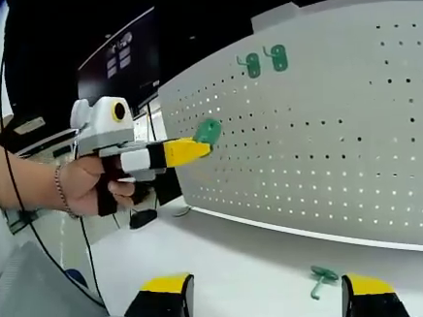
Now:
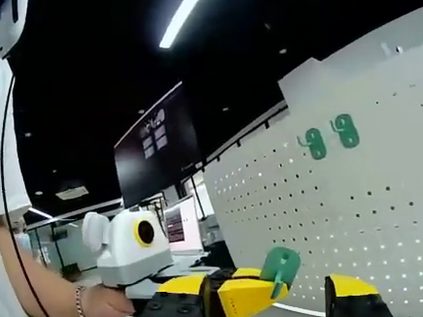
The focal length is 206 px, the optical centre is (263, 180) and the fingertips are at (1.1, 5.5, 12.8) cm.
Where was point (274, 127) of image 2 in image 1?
[223, 49]
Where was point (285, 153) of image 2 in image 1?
[228, 71]
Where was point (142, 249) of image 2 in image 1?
[115, 123]
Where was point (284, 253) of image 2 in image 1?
[211, 123]
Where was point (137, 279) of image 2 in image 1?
[108, 144]
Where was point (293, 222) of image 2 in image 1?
[226, 129]
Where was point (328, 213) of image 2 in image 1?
[255, 123]
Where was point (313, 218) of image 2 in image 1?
[243, 127]
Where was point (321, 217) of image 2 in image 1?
[249, 126]
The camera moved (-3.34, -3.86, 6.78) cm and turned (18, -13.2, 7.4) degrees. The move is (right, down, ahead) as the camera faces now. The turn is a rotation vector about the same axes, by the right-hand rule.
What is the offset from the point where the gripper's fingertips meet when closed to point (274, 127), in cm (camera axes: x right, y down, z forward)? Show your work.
In image 1: (223, 49)
Lens distortion: too large to triangulate
Depth by eye ≈ 32.7 cm
Right of the camera ≈ 1.7 cm
Down from the camera ≈ -8.6 cm
Offset = (right, down, depth) − fingertips = (1.7, -8.6, 32.7) − (1.1, 5.5, 12.8) = (0.6, -14.1, 19.9) cm
Would closing now pinch that exact spot? no
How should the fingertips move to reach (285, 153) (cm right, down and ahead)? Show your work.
In image 1: (228, 71)
Lens distortion: too large to triangulate
Depth by eye ≈ 32.1 cm
Right of the camera = (x − centre x) × depth ÷ focal length = (285 − 263) × 32.1 ÷ 206 = 3.4 cm
Down from the camera = (y − centre y) × depth ÷ focal length = (153 − 180) × 32.1 ÷ 206 = -4.2 cm
Offset = (right, down, depth) − fingertips = (3.4, -4.2, 32.1) − (1.1, 5.5, 12.8) = (2.3, -9.7, 19.3) cm
Would closing now pinch that exact spot? no
